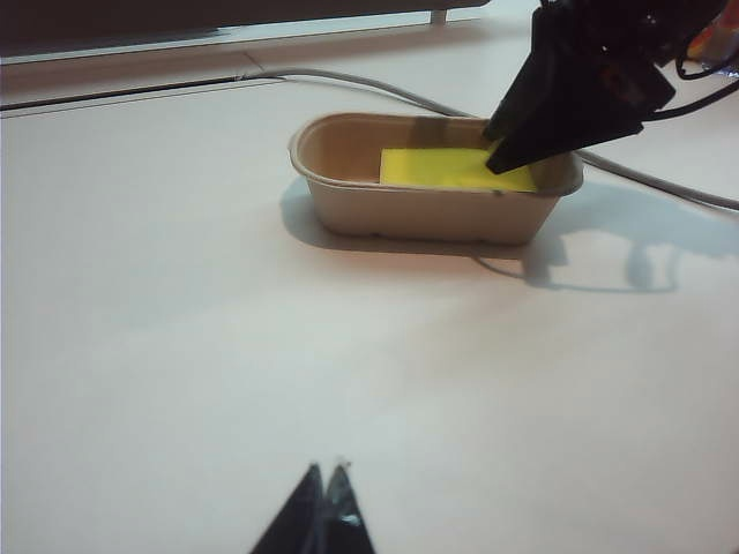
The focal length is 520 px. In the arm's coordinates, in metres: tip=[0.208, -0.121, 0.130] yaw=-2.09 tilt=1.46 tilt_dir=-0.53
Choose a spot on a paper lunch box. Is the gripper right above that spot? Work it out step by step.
Paper lunch box: at (426, 217)
Where the gripper would land: below the picture
Gap right in the picture ≈ 0.040 m
Gap up in the picture ≈ 0.229 m
Picture right, in the arm's axes = (cos(yaw), sin(yaw)) = (cos(-2.09), sin(-2.09)) = (-0.496, -0.868)
Picture up, in the arm's axes = (-sin(yaw), cos(yaw)) = (0.868, -0.496)
Move = gap right × picture right + gap up × picture up = 0.040 × (-0.496, -0.868) + 0.229 × (0.868, -0.496) = (0.179, -0.148) m
New position = tip + move = (0.208, -0.121) + (0.179, -0.148) = (0.387, -0.269) m
Distance to move = √(0.179² + (-0.148)²) = 0.232 m
Lined up (within 0.02 m)? 0.232 ≥ 0.02, so no
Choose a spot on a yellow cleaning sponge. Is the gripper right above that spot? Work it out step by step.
Yellow cleaning sponge: at (446, 171)
Where the gripper would land: below the picture
Gap right in the picture ≈ 0.054 m
Gap up in the picture ≈ 0.272 m
Picture right, in the arm's axes = (cos(yaw), sin(yaw)) = (cos(-2.09), sin(-2.09)) = (-0.496, -0.868)
Picture up, in the arm's axes = (-sin(yaw), cos(yaw)) = (0.868, -0.496)
Move = gap right × picture right + gap up × picture up = 0.054 × (-0.496, -0.868) + 0.272 × (0.868, -0.496) = (0.209, -0.182) m
New position = tip + move = (0.208, -0.121) + (0.209, -0.182) = (0.417, -0.303) m
Distance to move = √(0.209² + (-0.182)²) = 0.277 m
Lined up (within 0.02 m)? 0.277 ≥ 0.02, so no
